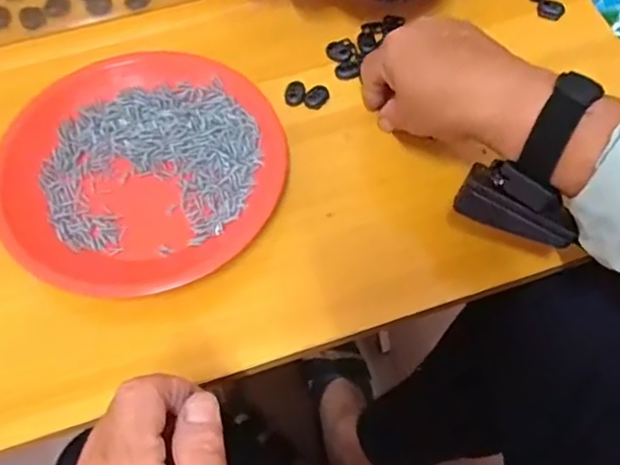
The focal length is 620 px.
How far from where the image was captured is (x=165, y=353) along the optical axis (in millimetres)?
395

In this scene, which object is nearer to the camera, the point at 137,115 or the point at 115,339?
the point at 115,339

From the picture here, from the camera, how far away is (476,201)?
1.217 ft

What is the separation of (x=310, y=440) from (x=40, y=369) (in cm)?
46.2

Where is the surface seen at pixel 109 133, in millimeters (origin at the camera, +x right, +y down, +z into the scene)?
(-147, -72, 463)

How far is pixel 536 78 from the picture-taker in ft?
1.160

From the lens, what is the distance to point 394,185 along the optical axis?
17.49 inches

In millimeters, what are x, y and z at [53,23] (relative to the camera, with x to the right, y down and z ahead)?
(-213, -174, 528)

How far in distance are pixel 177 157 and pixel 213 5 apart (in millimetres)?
163

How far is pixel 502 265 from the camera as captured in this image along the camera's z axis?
0.411m

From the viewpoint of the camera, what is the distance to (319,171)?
45.2cm

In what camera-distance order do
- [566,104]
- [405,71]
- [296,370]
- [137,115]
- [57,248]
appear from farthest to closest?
[296,370], [137,115], [57,248], [405,71], [566,104]

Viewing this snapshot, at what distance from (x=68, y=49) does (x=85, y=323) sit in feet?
0.785

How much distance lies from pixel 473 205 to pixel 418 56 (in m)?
0.096

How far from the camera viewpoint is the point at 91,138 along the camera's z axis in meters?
0.462

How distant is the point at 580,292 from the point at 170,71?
34.9cm

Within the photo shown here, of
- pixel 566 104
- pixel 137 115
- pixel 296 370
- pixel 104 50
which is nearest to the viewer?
pixel 566 104

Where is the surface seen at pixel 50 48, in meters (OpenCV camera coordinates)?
(-0.212, -0.151, 0.519)

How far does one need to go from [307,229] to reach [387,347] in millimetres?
503

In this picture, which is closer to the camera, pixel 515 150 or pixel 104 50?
pixel 515 150

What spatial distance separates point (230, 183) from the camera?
438 mm

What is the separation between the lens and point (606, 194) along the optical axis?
0.321m

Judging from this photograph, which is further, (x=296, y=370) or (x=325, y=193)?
(x=296, y=370)
